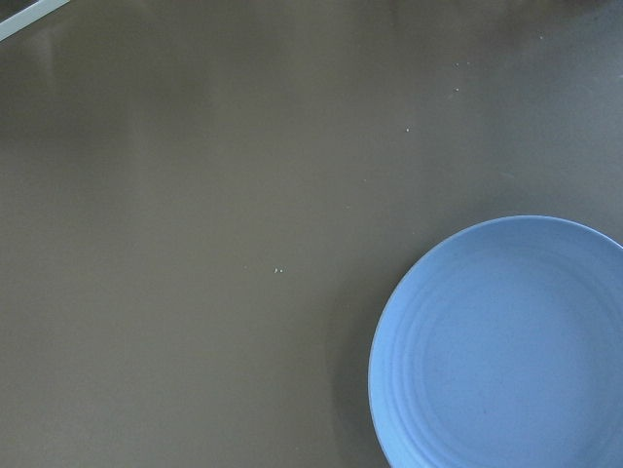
<question>How far is the spot at pixel column 560, row 47 to the spot at pixel column 195, row 18?
1: 27 centimeters
2: 46 centimeters</question>
<answer>1</answer>
<question>Tell me the distance from the camera to the spot at pixel column 242, row 61.
1: 33 centimeters
2: 51 centimeters
3: 77 centimeters</question>
<answer>1</answer>
<question>Please report the distance between the lens and the spot at pixel column 195, row 18.
1: 33 centimeters
2: 17 centimeters
3: 65 centimeters
4: 9 centimeters</question>
<answer>1</answer>
<question>Say the depth of the spot at pixel column 563, row 157.
1: 34 centimeters
2: 73 centimeters
3: 16 centimeters</question>
<answer>1</answer>
<question>Less than 44 centimeters between the lens and the spot at pixel column 175, row 434?
1: No
2: Yes</question>
<answer>2</answer>
